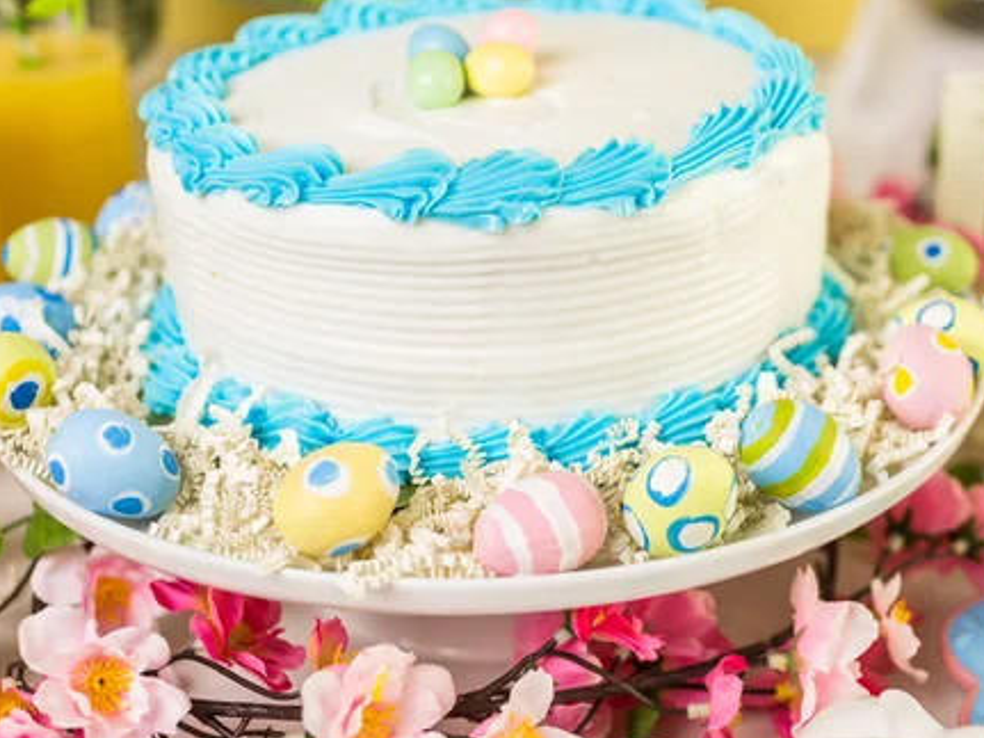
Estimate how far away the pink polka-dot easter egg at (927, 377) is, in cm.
88.5
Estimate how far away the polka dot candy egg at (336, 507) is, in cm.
80.2
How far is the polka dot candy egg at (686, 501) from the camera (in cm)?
81.1
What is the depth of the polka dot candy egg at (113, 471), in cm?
82.4
